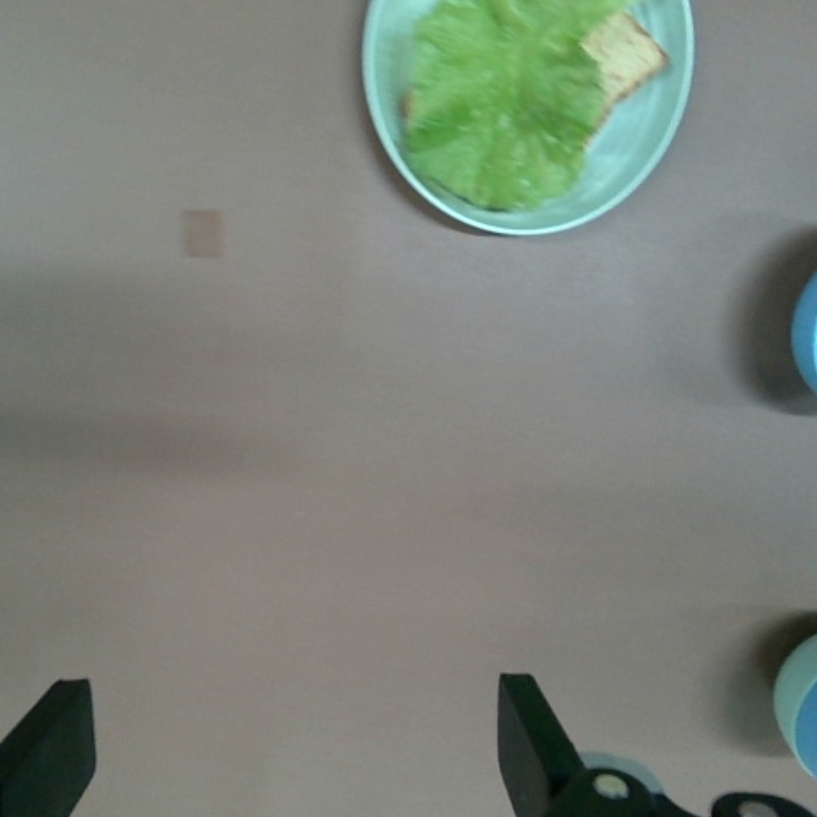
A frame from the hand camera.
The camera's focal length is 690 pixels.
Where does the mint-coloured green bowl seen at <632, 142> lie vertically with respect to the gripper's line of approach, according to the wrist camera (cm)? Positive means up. +22.1
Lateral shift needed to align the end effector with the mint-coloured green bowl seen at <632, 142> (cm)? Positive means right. +19.4
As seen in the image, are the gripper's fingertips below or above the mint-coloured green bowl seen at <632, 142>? below
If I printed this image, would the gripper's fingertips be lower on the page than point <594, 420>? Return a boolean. true
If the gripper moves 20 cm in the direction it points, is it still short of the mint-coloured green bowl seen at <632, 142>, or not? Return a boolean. true
